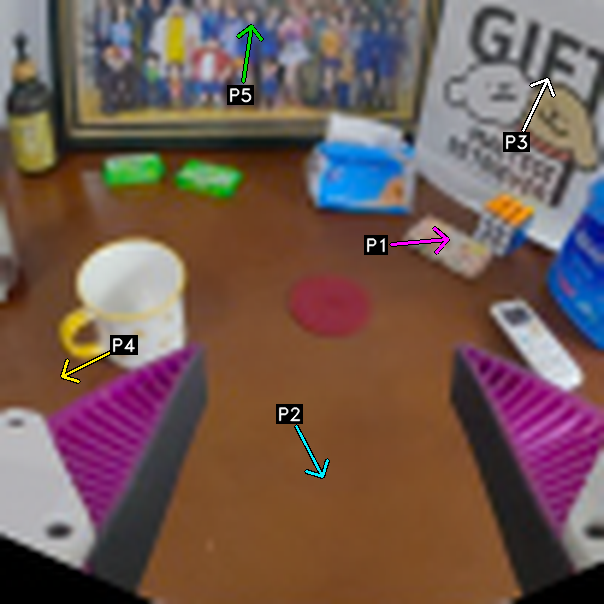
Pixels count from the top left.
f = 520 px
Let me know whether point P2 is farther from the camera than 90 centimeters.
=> No.
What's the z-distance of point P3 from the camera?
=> 52.6 centimeters.
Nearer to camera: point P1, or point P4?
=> Point P4.
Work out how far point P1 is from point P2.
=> 34.0 centimeters.
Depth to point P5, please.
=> 65.6 centimeters.
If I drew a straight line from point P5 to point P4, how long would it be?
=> 52.9 centimeters.
